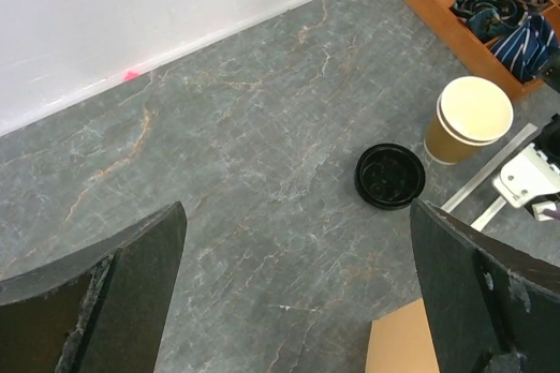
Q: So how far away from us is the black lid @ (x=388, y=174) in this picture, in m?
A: About 0.560 m
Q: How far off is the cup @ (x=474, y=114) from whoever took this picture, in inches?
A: About 19.7 in
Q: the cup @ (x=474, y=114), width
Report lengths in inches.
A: About 4.6 in
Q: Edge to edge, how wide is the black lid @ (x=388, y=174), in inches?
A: About 3.5 in
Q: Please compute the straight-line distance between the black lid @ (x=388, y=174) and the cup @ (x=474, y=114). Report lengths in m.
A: About 0.131 m
